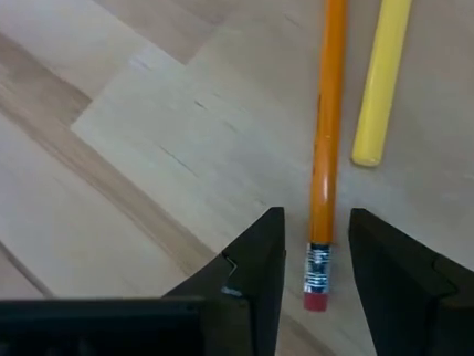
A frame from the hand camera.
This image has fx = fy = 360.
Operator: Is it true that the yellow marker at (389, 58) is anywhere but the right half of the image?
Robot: no
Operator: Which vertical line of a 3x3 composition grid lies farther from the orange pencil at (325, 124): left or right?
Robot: left
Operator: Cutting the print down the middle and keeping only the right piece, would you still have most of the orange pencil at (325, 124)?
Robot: yes
